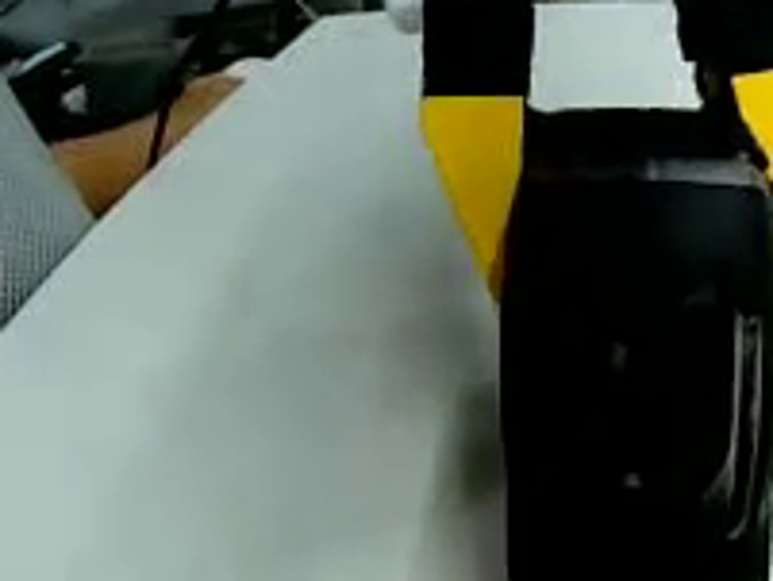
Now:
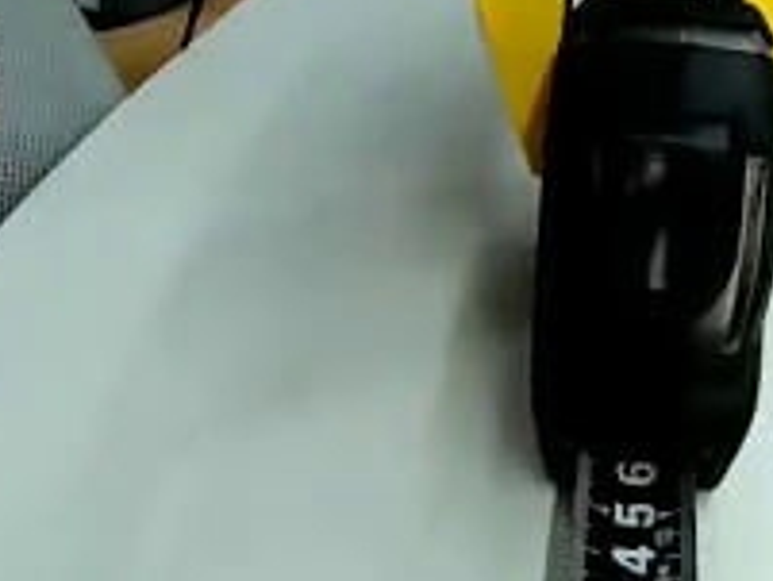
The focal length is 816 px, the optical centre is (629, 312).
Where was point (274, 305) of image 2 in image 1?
[252, 456]
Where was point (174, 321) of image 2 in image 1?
[150, 476]
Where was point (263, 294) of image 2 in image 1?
[240, 443]
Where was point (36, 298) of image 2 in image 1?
[11, 449]
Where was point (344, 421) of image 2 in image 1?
out of view
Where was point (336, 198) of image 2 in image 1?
[313, 330]
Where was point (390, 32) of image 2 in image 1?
[366, 137]
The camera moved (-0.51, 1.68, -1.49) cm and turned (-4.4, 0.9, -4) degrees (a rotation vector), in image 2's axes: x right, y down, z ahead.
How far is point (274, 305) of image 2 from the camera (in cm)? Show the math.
In image 1: (252, 456)
Lens distortion: too large to triangulate
Depth ≈ 20.4 cm
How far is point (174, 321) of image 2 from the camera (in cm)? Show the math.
In image 1: (150, 476)
Lens distortion: too large to triangulate
Depth ≈ 19.6 cm
